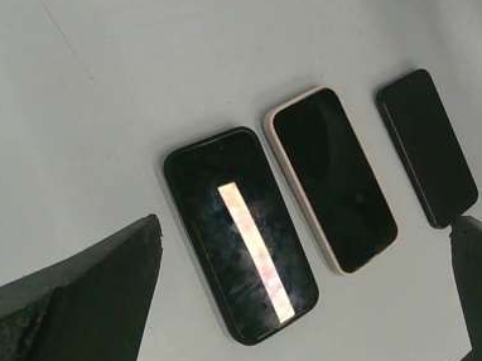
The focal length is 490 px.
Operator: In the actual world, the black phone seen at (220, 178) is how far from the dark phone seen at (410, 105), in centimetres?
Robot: 20.5 cm
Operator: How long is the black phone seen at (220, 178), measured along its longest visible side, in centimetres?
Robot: 14.9 cm
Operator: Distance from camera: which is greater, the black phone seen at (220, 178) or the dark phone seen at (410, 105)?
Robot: the dark phone
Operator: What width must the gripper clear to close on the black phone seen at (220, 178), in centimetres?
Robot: 7.6 cm
